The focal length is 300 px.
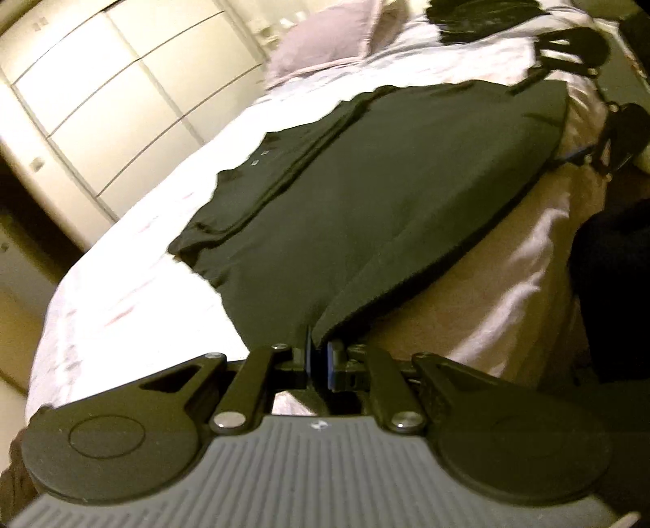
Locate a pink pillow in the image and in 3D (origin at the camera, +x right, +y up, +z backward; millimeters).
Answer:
(325,41), at (10, 1015, -1093)

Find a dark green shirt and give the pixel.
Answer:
(365,195)

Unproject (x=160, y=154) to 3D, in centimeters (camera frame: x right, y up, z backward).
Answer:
(-122.2, 85.7, -195.5)

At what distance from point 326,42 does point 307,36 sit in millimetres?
155

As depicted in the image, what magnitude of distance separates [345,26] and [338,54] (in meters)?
0.150

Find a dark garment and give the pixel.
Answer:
(483,16)

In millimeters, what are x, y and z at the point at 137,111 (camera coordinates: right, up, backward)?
(-1375, 1160, -1738)

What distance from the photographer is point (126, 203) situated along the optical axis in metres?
1.917

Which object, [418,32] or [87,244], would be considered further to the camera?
[87,244]

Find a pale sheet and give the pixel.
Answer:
(134, 293)

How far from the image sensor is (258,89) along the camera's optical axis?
2.151 metres

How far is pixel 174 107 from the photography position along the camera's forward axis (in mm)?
1881

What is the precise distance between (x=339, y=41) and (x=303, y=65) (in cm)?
27.7

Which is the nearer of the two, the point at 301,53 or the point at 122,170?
the point at 301,53

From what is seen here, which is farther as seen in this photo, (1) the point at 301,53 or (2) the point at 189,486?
(1) the point at 301,53

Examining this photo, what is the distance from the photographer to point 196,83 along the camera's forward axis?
1.897 meters

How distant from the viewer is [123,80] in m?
1.574

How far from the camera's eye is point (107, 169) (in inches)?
68.93

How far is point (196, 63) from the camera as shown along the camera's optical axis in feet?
6.008

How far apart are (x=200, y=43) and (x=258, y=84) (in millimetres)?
623

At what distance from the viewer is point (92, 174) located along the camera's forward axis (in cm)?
168.7
